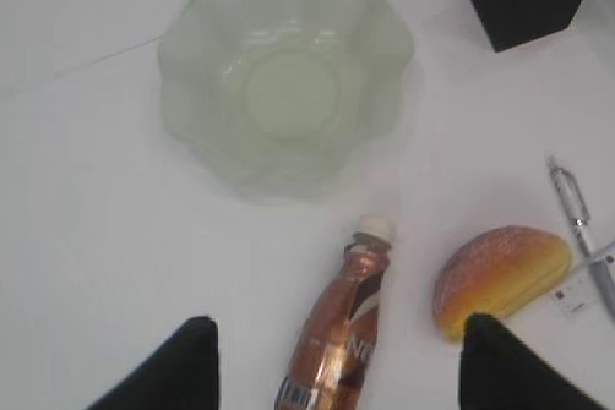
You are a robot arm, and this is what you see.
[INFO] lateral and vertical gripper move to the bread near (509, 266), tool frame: Right 13cm, then down 13cm
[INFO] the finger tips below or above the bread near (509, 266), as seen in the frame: Below
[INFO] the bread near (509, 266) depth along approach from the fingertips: 29cm
